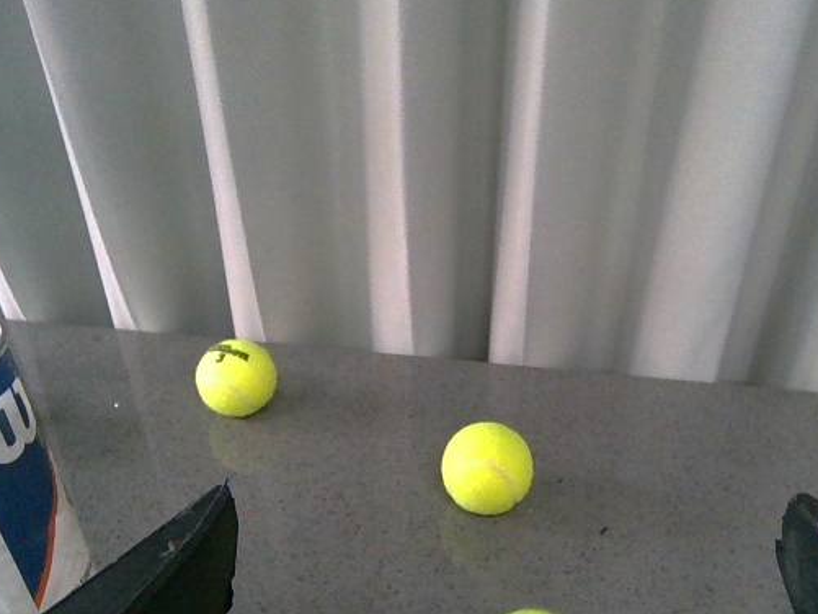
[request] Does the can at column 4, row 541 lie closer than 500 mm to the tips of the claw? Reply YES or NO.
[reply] YES
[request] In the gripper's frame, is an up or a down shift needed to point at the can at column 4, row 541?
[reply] down
